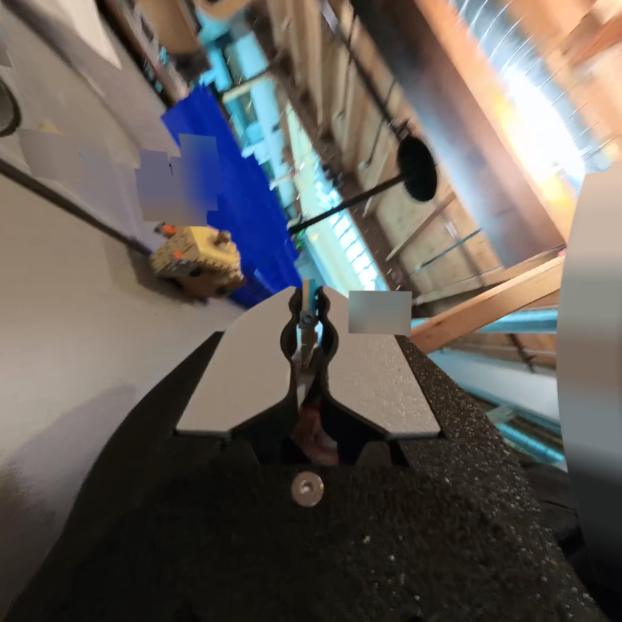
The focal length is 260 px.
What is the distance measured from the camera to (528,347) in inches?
138.78

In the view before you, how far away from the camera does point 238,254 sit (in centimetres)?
22.0

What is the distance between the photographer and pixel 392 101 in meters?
3.863

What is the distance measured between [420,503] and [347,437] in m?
0.025

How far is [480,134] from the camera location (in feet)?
6.816

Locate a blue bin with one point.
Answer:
[229, 188]

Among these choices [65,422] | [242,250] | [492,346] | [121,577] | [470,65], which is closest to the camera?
[121,577]

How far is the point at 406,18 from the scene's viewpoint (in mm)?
2181

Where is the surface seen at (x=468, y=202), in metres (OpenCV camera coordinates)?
(1.227, -0.842, 2.027)

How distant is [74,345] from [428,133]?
8.725 ft

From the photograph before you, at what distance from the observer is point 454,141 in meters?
2.077

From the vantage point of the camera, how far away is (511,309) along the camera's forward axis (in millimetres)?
1728

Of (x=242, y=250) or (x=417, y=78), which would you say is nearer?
(x=242, y=250)

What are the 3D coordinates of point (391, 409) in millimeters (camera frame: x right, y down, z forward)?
(21, 26, 68)

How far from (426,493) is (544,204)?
2.758 m

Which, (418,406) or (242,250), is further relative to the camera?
(242,250)

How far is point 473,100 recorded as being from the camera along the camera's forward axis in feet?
6.913

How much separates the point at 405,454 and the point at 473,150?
270.8 centimetres
